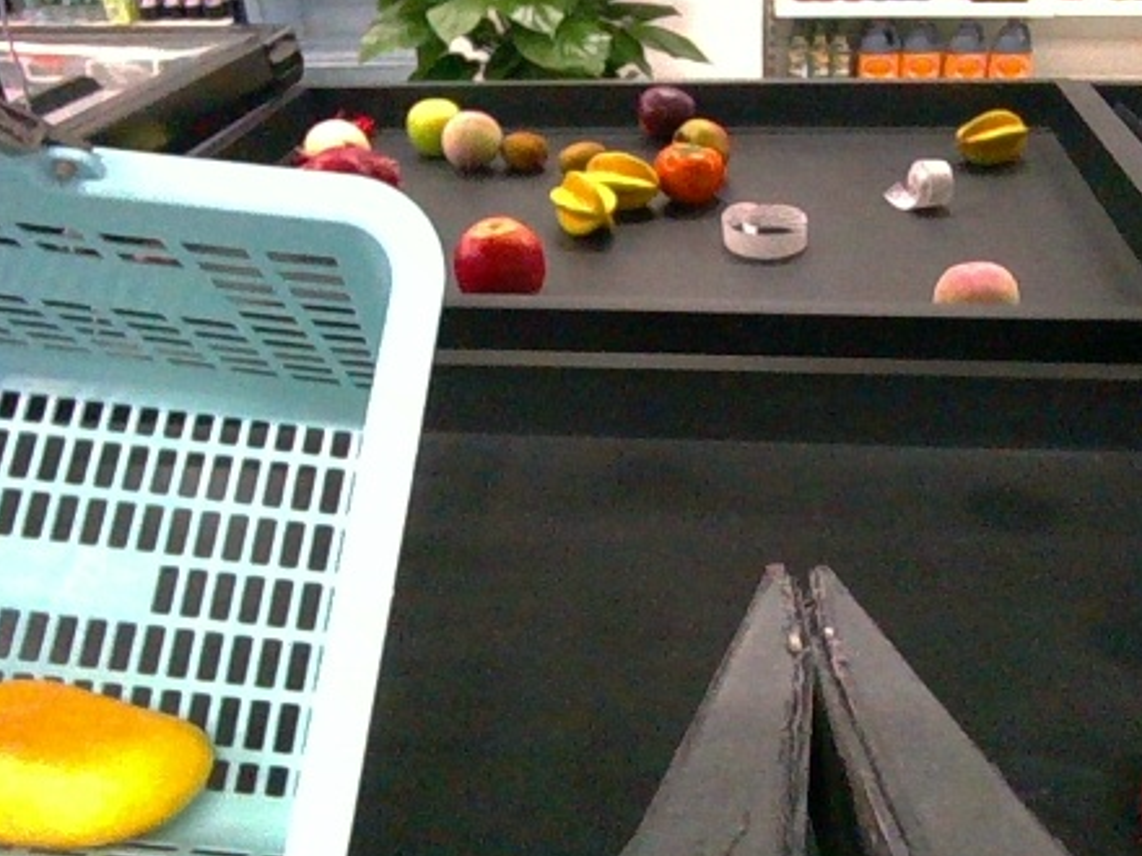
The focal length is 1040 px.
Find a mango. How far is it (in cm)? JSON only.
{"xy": [42, 763], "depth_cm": 40.0}
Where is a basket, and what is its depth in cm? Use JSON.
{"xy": [245, 211], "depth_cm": 34.2}
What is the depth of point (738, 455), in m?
0.832
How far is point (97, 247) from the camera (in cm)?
37.5
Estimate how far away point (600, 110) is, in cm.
154.2
